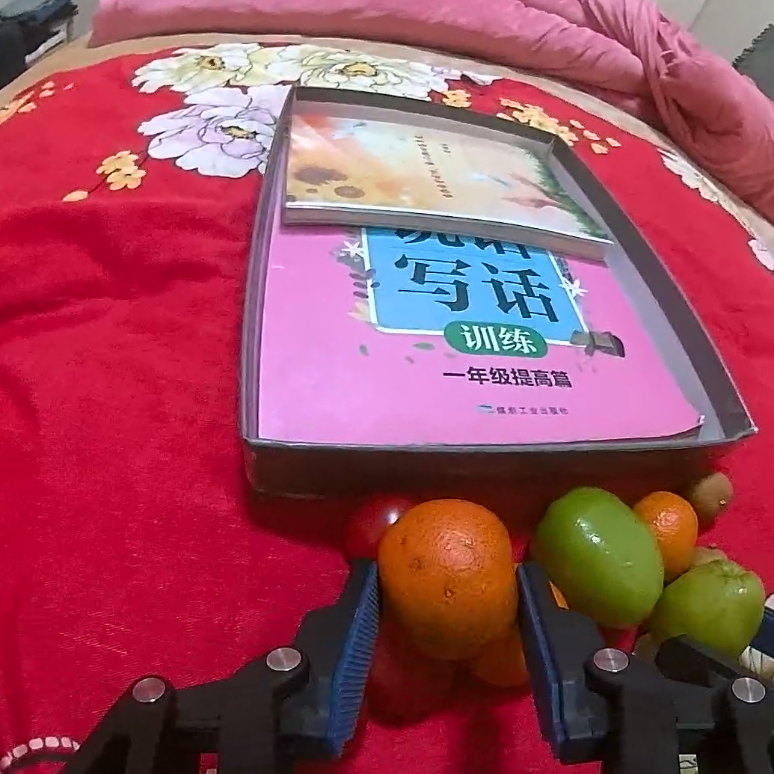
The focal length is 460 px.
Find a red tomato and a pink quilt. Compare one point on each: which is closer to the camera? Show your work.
Red tomato: pixel (377, 513), depth ≈ 14.3 cm
Pink quilt: pixel (663, 84), depth ≈ 50.2 cm
Compare the depths: 14.3 < 50.2
Closer: red tomato
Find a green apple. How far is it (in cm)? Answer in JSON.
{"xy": [593, 547], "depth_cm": 14.6}
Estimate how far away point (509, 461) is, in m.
0.15
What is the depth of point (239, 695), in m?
0.07
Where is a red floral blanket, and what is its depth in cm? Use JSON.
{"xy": [65, 529], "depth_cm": 10.8}
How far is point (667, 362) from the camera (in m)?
0.24
